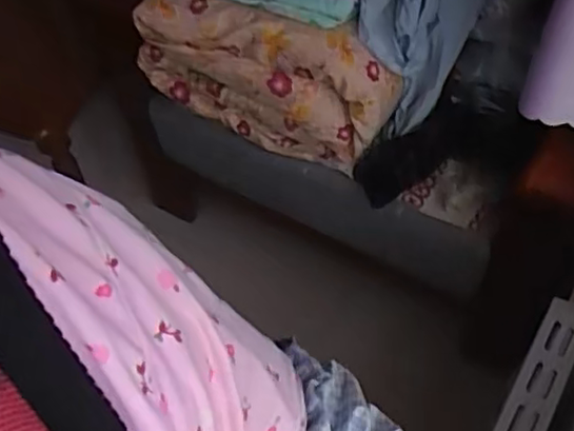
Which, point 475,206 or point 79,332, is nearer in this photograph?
point 79,332

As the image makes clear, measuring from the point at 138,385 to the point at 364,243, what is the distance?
1.030 metres

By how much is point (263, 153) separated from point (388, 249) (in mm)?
267

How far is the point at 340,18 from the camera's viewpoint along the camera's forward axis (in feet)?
3.461

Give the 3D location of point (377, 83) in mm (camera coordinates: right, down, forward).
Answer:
(139, -200, 1079)

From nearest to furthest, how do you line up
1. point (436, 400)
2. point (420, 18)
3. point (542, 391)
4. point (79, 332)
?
point (79, 332), point (542, 391), point (420, 18), point (436, 400)

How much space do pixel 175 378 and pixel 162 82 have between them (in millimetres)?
1025

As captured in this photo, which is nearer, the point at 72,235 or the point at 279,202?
the point at 72,235

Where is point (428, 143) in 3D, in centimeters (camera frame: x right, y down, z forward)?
(23.3, -11.8, 115.3)

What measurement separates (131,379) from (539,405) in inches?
31.28

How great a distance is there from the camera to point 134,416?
21.2 centimetres

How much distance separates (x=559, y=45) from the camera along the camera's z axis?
0.879 m

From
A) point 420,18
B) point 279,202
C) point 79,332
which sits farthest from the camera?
point 279,202

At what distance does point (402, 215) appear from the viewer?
1.134 meters

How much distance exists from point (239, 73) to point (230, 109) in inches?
3.26

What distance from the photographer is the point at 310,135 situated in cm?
114.0

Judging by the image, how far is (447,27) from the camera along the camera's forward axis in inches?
41.23

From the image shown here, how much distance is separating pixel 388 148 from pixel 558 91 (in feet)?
1.075

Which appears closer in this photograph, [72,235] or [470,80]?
[72,235]

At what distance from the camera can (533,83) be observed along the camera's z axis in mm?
907

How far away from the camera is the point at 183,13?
110.4cm

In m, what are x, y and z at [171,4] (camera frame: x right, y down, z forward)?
(-0.174, -0.318, 1.113)

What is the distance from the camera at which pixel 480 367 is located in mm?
1407
